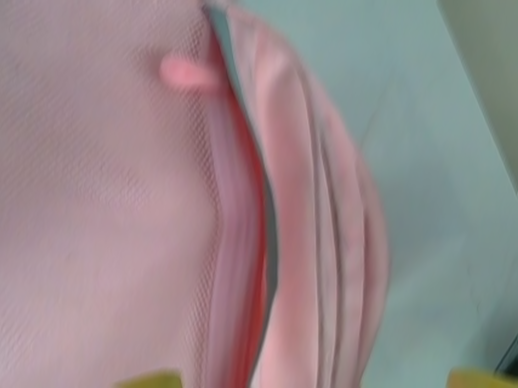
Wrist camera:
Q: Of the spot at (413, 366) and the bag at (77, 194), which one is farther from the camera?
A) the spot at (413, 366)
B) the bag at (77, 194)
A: A) the spot at (413, 366)
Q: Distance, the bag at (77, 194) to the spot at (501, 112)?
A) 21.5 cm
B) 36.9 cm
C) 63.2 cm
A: C) 63.2 cm
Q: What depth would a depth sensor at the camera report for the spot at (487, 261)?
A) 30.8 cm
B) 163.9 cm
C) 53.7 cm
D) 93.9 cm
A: C) 53.7 cm
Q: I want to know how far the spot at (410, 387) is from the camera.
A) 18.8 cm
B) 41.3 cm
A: B) 41.3 cm
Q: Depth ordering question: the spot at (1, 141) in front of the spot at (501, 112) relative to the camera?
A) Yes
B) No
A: A) Yes
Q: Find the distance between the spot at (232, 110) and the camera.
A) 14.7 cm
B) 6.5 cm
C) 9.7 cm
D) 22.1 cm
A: D) 22.1 cm
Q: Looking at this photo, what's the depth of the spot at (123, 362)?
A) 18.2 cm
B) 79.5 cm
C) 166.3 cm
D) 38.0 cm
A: A) 18.2 cm
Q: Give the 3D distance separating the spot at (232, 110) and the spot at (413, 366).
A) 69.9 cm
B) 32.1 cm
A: B) 32.1 cm
